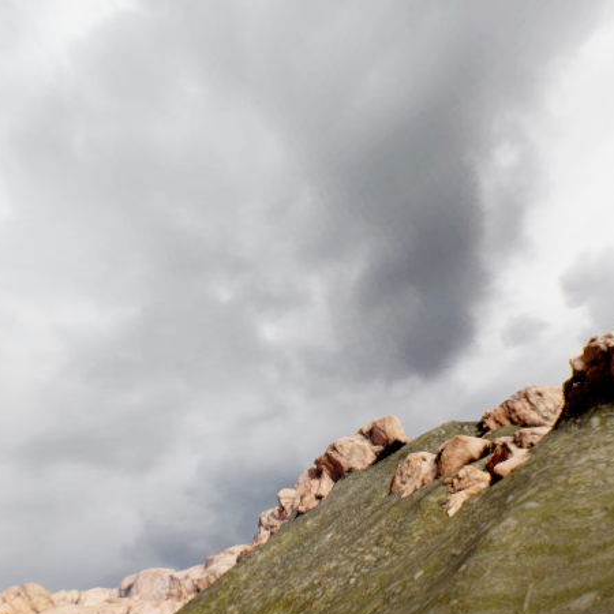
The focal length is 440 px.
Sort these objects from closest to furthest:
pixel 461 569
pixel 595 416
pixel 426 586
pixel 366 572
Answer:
pixel 461 569
pixel 426 586
pixel 595 416
pixel 366 572

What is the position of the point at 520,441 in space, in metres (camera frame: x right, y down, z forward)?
(27.07, 17.25, 51.66)

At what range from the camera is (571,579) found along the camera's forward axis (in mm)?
11521

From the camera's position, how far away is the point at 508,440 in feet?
176

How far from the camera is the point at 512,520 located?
18.2 m

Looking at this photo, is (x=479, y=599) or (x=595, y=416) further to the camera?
(x=595, y=416)

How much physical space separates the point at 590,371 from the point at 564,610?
27.5 m

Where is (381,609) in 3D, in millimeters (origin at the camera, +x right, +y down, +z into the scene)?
(4367, 17721, 23486)

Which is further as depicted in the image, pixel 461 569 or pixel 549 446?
pixel 549 446

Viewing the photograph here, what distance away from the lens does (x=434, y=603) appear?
14910mm

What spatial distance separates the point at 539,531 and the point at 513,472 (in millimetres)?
15081

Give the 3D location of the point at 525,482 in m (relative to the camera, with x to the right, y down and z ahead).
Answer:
(13.65, 11.02, 25.15)

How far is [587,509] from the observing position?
16265 mm

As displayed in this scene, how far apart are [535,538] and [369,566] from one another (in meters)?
33.9

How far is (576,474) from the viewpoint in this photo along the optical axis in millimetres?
20916

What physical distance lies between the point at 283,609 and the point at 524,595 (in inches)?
1593

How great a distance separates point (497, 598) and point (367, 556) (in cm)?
3921

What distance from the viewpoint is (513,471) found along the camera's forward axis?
30183 mm

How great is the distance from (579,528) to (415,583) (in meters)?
12.4

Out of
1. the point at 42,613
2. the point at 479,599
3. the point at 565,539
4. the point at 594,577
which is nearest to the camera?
the point at 594,577

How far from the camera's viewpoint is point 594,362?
105 ft

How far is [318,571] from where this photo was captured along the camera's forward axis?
5122 cm

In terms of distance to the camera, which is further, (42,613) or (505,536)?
(42,613)
